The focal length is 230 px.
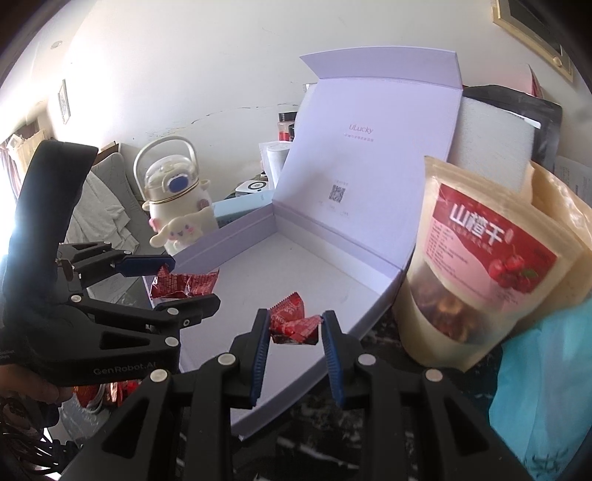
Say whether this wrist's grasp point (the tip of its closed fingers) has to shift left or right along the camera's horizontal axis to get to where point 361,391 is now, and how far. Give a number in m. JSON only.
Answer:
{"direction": "right", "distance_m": 0.021}

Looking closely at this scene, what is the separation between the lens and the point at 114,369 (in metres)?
0.071

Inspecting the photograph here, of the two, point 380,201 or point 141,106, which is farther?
point 141,106

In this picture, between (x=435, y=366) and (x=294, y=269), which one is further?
(x=294, y=269)

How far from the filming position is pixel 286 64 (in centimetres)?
38.1

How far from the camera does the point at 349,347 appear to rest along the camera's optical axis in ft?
0.273

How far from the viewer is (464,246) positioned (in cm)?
13.2

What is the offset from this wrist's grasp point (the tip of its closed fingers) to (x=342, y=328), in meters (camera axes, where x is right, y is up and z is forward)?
(0.051, -0.042, 0.106)

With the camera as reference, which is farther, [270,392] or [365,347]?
[365,347]

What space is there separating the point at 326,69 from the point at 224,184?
0.522m

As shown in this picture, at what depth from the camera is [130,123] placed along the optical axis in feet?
2.199

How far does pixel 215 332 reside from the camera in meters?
0.247

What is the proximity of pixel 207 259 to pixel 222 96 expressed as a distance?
0.480 metres

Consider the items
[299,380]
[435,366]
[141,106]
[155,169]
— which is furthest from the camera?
[141,106]

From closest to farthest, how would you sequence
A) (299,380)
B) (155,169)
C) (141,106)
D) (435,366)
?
(299,380), (435,366), (155,169), (141,106)

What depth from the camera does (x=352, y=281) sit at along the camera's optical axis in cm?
28.4

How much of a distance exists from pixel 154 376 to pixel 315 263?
26.8 cm

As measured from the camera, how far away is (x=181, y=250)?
0.290m

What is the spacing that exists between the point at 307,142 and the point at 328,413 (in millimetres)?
334

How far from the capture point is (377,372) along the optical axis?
6.6 cm

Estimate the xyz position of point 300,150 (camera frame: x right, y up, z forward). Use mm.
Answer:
(10, 155, 307)

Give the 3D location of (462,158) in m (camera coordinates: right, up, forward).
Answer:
(0.174, 0.102, 0.172)

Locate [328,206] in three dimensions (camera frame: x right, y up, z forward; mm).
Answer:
(42, 63, 279)

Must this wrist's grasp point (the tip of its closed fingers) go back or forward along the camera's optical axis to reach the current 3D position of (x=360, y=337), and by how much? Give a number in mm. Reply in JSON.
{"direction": "forward", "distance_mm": 89}

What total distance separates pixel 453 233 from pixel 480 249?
25mm

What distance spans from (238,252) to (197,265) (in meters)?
0.068

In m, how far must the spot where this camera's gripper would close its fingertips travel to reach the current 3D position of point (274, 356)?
0.116
